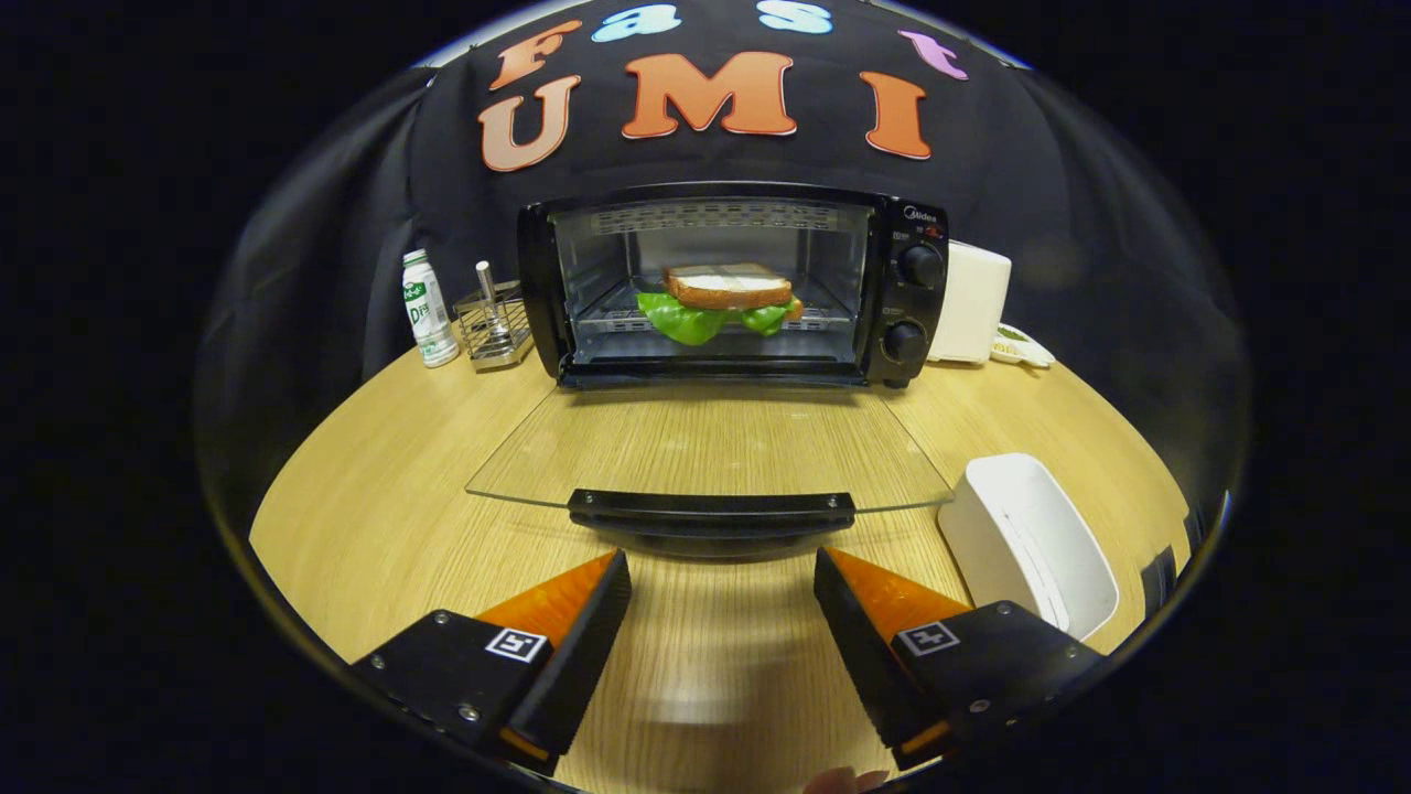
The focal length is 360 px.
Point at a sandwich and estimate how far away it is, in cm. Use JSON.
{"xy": [718, 293], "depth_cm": 23.9}
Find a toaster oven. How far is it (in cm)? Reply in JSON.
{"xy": [854, 244], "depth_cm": 23.8}
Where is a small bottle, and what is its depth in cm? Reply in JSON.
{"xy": [433, 334], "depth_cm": 35.8}
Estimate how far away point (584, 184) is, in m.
0.562
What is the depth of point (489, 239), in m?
0.638
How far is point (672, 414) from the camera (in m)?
0.280
